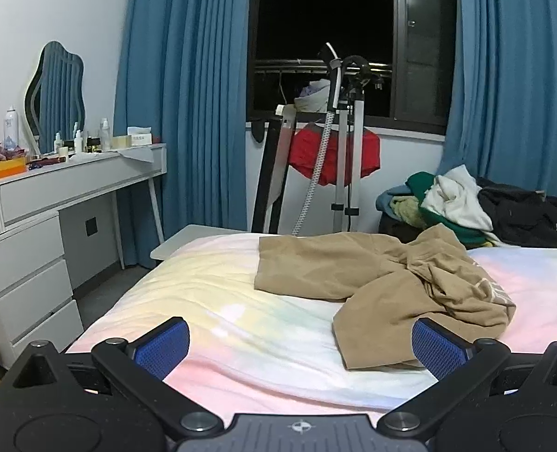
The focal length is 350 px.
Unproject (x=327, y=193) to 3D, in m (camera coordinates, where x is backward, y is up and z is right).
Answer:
(-1.774, 0.168, 0.254)

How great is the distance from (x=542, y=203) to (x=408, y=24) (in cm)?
126.7

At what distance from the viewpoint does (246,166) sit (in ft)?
6.783

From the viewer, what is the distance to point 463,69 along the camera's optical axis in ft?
4.632

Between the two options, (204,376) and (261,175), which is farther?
(261,175)

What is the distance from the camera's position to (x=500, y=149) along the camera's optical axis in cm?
148.1

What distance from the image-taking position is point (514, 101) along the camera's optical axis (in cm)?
138.8

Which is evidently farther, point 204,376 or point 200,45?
point 200,45

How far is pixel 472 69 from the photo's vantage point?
4.553 ft

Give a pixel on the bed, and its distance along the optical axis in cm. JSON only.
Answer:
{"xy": [224, 323], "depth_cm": 45.7}

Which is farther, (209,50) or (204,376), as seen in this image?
(209,50)

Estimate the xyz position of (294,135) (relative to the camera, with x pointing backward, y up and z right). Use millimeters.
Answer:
(-1538, 414, 70)

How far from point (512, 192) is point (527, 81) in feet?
2.282

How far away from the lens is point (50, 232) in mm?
1080

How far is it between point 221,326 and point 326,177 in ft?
3.802

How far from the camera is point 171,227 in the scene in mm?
2203

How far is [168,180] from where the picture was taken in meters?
2.120

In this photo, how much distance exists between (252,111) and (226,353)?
1851 mm
